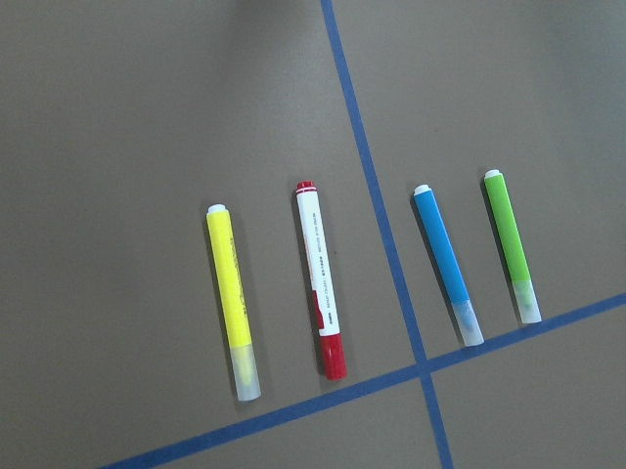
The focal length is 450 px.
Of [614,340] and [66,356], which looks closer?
[66,356]

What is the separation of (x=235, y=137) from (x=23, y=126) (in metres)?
0.13

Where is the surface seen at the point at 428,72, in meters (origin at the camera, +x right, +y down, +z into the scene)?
(0.096, -0.135, 0.375)

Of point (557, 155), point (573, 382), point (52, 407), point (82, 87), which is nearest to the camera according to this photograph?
point (52, 407)

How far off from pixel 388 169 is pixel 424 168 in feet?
0.10

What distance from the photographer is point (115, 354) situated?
0.28 m

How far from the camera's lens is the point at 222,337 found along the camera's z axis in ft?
0.98

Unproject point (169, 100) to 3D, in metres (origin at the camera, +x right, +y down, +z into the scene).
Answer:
(-0.098, -0.094, 0.311)

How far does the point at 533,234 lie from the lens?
38.1 cm

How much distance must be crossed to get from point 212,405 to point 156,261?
0.10 meters

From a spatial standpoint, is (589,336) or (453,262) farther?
(589,336)

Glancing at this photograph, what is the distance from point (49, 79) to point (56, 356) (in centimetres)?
17.5

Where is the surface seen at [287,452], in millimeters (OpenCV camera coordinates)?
(-17, 144, 301)

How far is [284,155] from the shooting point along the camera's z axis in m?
0.33

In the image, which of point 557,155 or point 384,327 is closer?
point 384,327

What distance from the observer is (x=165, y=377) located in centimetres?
28.6

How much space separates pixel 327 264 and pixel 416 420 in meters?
0.13

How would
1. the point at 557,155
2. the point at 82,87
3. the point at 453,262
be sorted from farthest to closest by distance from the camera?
the point at 557,155, the point at 453,262, the point at 82,87

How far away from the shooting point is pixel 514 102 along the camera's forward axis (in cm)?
39.5

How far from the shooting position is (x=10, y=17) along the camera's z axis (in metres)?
0.29

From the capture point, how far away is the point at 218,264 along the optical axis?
29.3cm

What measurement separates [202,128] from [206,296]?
116 millimetres

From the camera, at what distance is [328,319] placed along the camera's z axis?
1.003 ft
